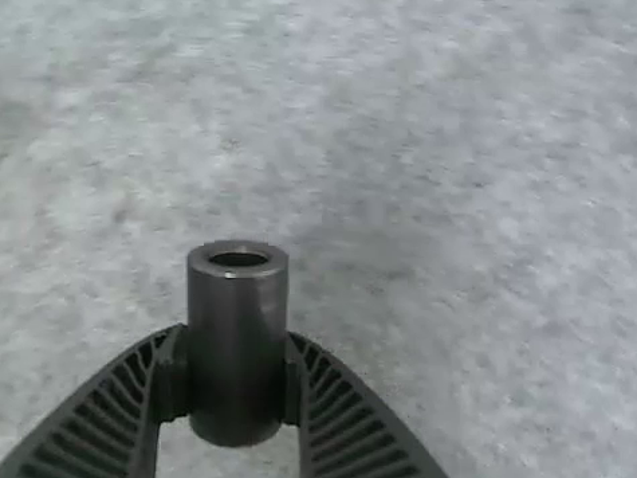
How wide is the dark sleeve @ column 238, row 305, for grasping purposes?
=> roughly 1.9 centimetres
